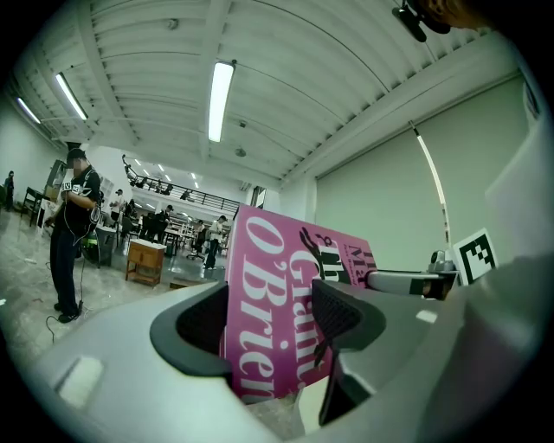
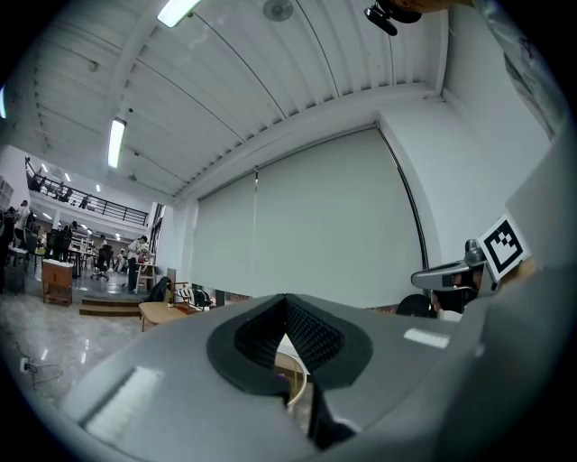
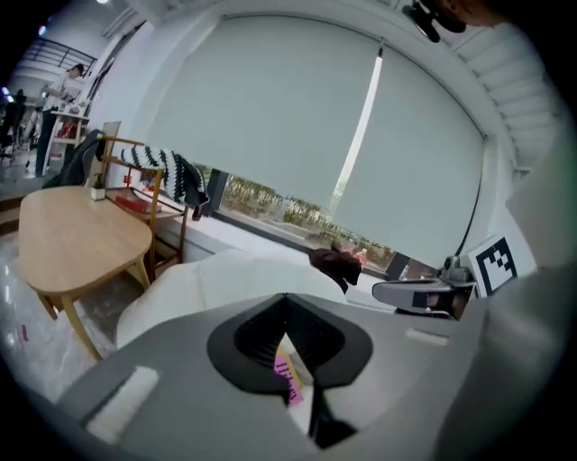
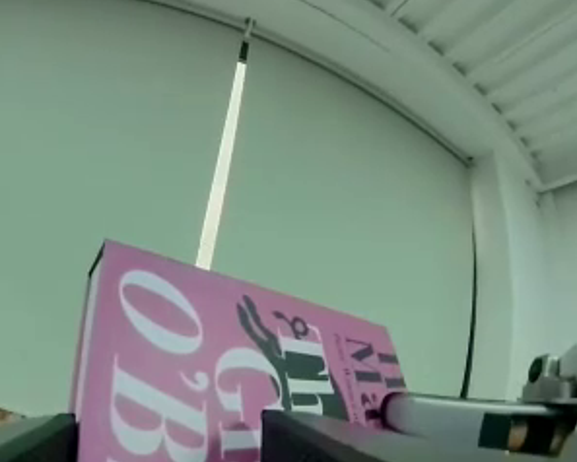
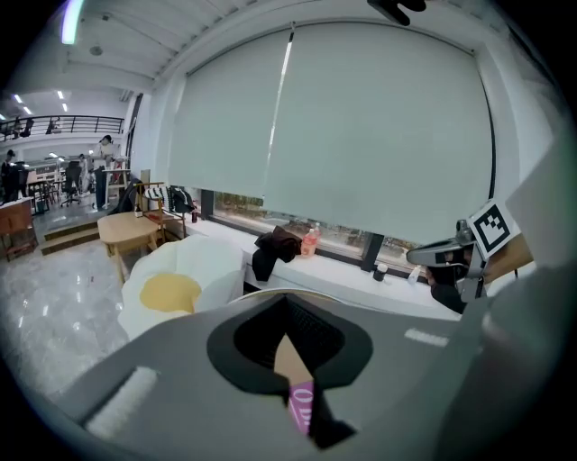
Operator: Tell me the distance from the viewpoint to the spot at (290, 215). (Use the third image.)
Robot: 106 cm
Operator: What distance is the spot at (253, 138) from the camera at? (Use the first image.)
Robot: 205 cm
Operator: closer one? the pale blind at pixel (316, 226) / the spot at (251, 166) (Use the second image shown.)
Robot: The pale blind at pixel (316, 226)
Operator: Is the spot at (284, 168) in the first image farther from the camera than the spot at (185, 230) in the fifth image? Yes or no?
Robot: Yes
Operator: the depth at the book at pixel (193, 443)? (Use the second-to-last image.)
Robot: 8 cm
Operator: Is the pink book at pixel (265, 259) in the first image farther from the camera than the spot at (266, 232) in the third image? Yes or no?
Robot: No
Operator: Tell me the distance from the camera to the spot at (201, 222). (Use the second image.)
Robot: 254 cm
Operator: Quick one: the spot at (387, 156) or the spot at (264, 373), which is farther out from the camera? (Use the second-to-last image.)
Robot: The spot at (387, 156)
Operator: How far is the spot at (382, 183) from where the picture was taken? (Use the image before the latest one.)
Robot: 154 cm
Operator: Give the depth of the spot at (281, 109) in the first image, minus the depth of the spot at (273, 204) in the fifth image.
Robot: 49 cm
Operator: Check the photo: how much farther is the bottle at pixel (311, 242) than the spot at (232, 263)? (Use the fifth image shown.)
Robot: 26 cm
